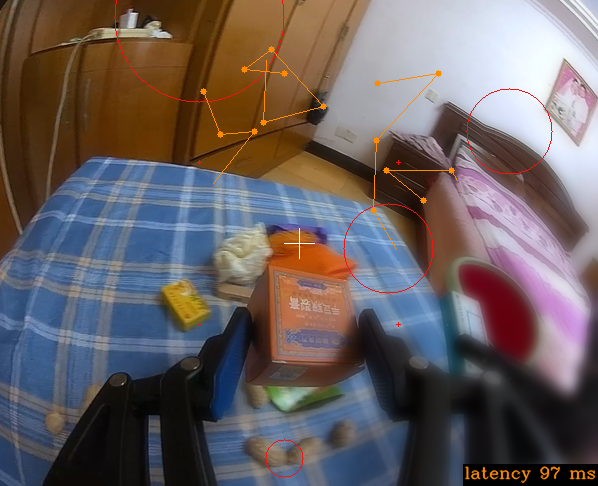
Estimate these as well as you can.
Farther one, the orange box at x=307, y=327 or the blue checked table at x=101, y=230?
blue checked table
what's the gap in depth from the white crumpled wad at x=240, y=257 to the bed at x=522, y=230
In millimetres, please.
1093
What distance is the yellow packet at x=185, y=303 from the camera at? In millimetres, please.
196
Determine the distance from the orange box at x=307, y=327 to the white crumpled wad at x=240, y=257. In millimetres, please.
153
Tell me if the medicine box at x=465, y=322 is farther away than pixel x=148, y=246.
no
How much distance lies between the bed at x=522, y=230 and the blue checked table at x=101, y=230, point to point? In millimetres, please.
2127
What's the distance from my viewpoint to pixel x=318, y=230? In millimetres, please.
319
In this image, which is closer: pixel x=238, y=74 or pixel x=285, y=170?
pixel x=238, y=74
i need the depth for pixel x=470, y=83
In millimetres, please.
1463
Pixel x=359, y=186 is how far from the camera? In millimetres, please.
2064
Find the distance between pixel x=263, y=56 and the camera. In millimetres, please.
822
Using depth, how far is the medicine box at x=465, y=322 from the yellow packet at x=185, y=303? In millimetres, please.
252
